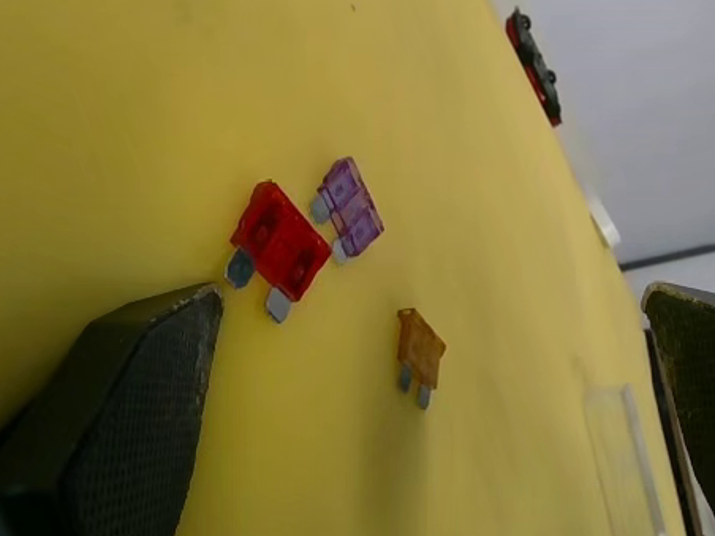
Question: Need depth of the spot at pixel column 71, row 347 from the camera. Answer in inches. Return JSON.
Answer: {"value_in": 3.0}

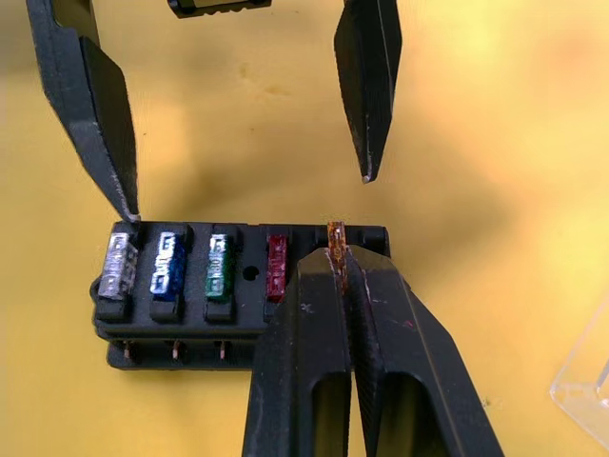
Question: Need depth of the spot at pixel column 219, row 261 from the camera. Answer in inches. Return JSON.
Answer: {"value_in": 4.7}

